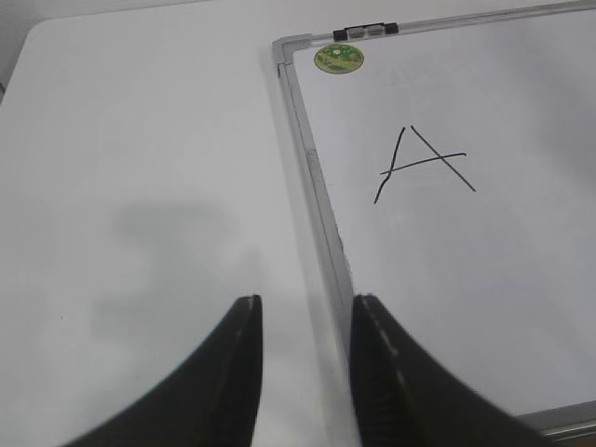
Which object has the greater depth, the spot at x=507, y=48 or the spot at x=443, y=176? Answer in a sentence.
The spot at x=507, y=48 is further away.

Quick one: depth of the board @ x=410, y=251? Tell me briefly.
Looks like 36.2 centimeters.

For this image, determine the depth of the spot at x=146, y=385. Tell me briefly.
Around 31.2 centimeters.

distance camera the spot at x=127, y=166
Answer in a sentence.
Its depth is about 43.8 centimeters.

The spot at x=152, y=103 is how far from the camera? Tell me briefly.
Approximately 49.4 centimeters.

